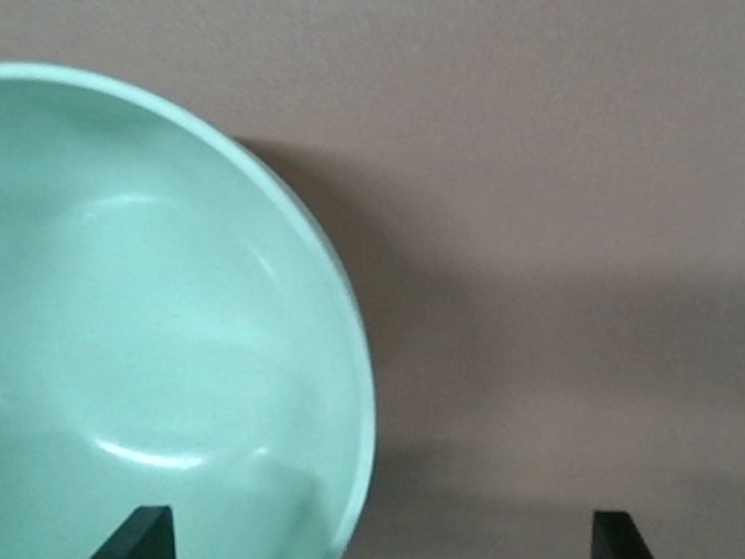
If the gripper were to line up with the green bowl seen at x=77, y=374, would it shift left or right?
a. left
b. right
a.
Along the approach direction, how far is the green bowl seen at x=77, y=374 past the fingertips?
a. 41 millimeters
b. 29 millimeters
a.
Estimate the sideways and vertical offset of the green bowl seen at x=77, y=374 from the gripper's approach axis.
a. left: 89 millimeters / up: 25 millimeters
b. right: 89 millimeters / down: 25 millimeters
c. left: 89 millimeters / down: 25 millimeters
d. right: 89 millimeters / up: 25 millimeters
a.
